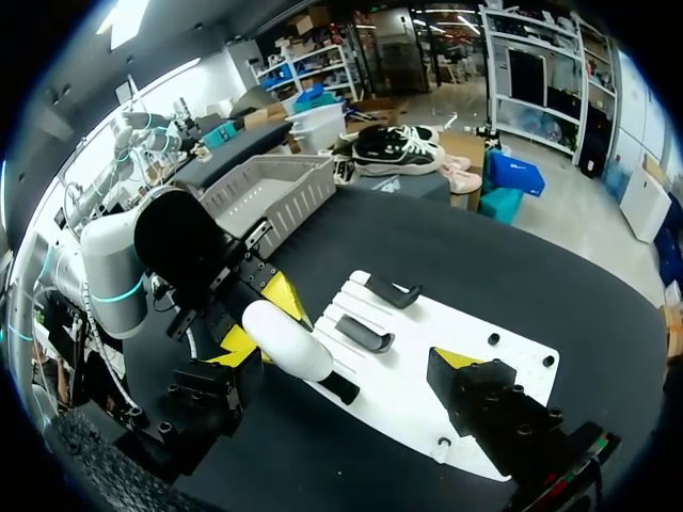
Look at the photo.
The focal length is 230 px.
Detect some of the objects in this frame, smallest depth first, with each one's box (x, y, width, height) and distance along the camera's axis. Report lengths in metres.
1. white board: [308, 271, 251, 210]; 0.198 m
2. black handle: [336, 315, 58, 38]; 0.236 m
3. black handle: [365, 275, 57, 34]; 0.254 m
4. gray plastic crate: [201, 155, 134, 103]; 0.537 m
5. black sneaker: [353, 127, 92, 49]; 0.624 m
6. pink shoe: [440, 156, 42, 39]; 0.689 m
7. blue plastic bin: [489, 153, 56, 44]; 0.884 m
8. cardboard box: [440, 131, 45, 81]; 0.904 m
9. cardboard box: [244, 102, 44, 29]; 1.717 m

